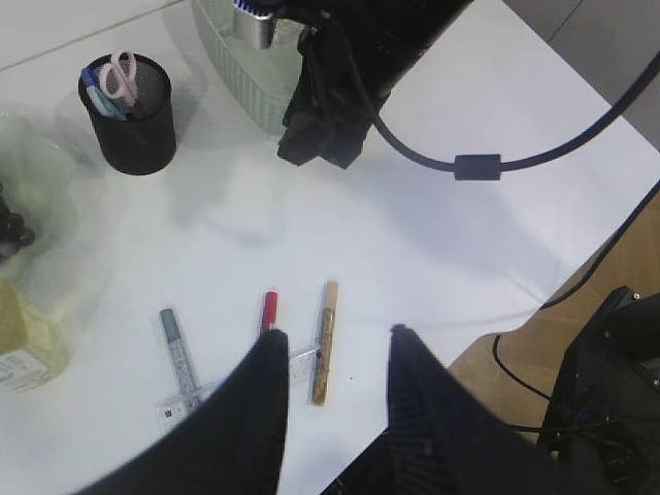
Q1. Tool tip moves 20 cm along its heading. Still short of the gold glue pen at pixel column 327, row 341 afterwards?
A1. Yes

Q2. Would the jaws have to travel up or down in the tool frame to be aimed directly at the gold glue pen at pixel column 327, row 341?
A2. Down

